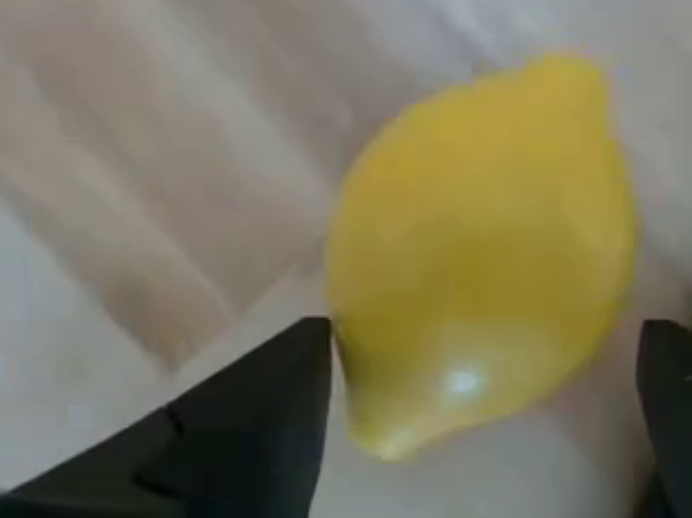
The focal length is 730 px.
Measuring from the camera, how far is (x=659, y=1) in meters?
0.12

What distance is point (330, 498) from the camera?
5.40 inches

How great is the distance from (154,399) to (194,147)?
0.05 m

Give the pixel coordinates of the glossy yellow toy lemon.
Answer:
[481, 255]

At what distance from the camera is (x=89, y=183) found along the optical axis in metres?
0.14

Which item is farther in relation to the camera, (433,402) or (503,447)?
(503,447)

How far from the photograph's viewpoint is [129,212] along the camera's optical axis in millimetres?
135

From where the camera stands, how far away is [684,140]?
127 millimetres

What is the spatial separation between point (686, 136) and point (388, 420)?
2.90 inches

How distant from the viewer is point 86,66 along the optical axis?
0.13 metres

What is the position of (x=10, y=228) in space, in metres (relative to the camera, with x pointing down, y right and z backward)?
(-0.006, -0.059, -0.136)

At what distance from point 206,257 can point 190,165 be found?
0.02m

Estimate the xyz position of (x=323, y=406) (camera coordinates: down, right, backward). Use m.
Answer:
(0.020, -0.003, -0.103)

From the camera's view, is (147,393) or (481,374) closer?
(481,374)

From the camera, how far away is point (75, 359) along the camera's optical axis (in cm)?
13.8

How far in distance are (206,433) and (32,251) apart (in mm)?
79

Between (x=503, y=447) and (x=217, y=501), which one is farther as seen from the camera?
(x=503, y=447)

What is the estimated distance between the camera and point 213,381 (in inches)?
3.35
